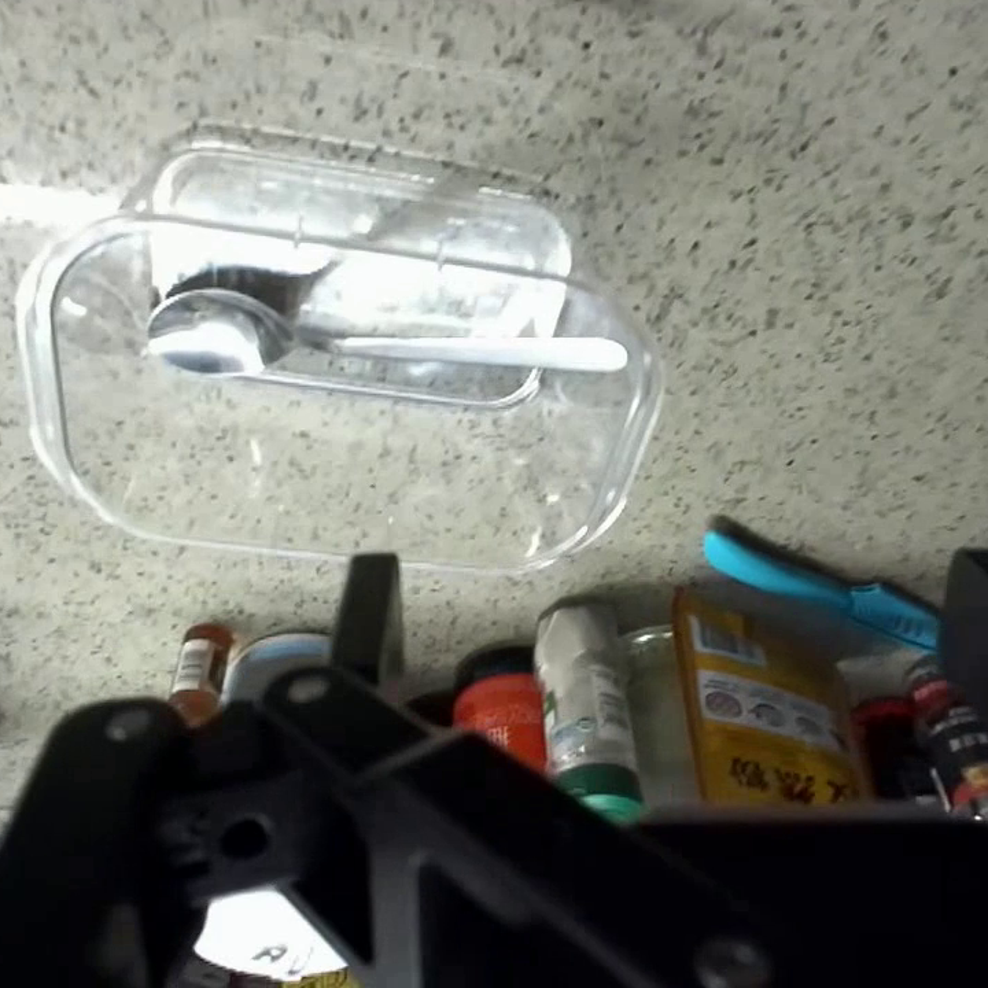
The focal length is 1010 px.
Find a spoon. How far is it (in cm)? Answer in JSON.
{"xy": [220, 334], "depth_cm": 37.4}
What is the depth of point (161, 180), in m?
0.35
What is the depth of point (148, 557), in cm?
48.1
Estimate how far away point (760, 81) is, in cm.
33.8
